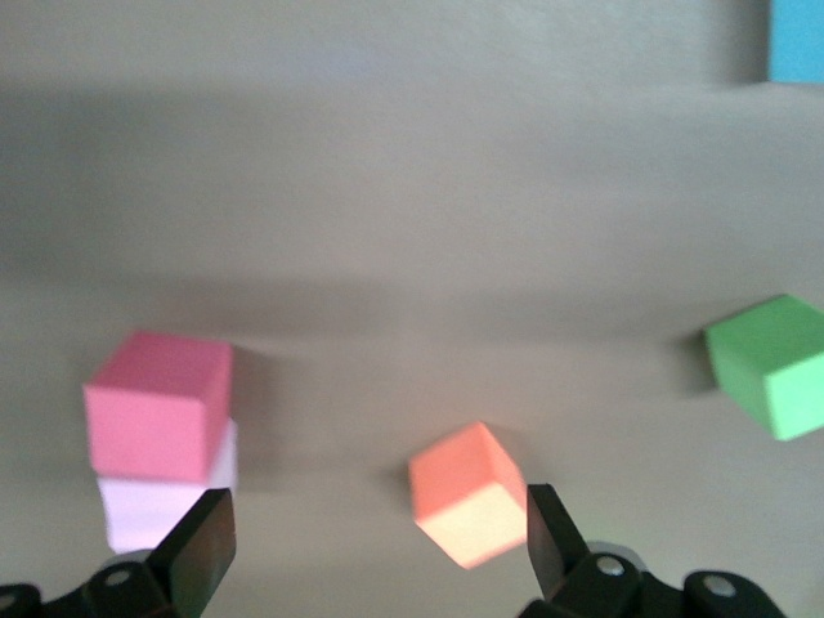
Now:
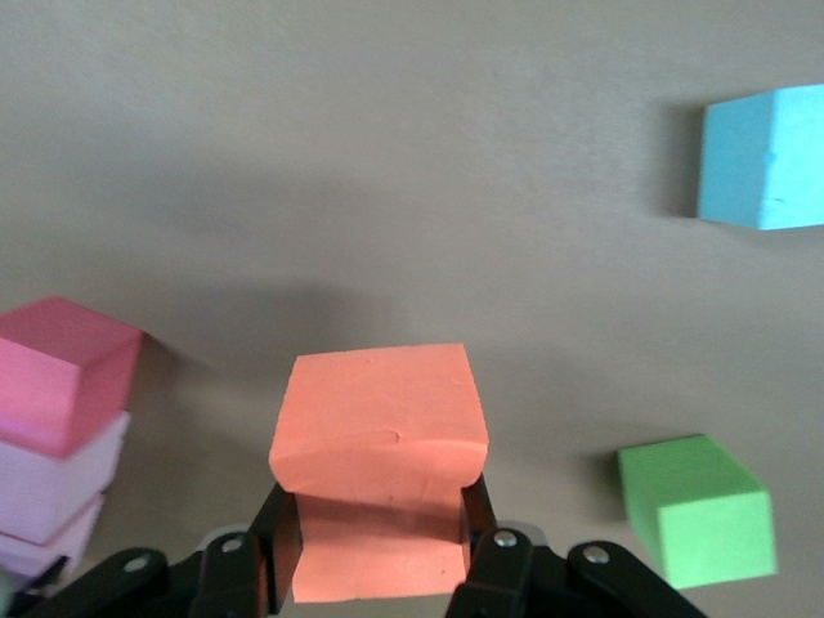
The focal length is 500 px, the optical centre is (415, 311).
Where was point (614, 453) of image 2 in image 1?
[700, 331]
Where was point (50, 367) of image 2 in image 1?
[173, 407]
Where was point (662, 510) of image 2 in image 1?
[766, 377]
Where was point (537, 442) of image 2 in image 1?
[628, 341]
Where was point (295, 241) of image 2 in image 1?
[358, 212]
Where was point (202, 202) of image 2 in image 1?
[252, 198]
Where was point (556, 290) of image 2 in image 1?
[630, 193]
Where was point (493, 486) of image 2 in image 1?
[592, 390]
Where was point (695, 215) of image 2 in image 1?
[767, 79]
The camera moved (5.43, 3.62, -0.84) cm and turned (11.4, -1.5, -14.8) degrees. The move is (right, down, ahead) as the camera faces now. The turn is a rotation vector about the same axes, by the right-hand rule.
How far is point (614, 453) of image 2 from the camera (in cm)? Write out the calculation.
Same point in image 1: (700, 331)
Lens distortion: small
With the camera's turn undone = (700, 331) rotated by (-11.4, 1.5, 14.8) degrees = (702, 512)
Disparity in x = 702 - 614 = 88 px
Pixels from centre = 702 - 415 = 287 px
Depth = (focal length · move right - pixels from centre · move ahead) / disparity = (500 · 5.43 - 287 · (-0.84)) / 88 = (2715 - (-241.08)) / 88 = 2956.08 / 88 = 33.6 cm
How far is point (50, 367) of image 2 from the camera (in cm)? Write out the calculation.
Same point in image 1: (173, 407)
Lens distortion: small
With the camera's turn undone = (173, 407) rotated by (-11.4, 1.5, 14.8) degrees = (148, 445)
Disparity in x = 148 - 50 = 98 px
Pixels from centre = 148 - 415 = -267 px
Depth = (focal length · move right - pixels from centre · move ahead) / disparity = (500 · 5.43 - (-267) · (-0.84)) / 98 = (2715 - 224.28) / 98 = 2490.72 / 98 = 25.4 cm
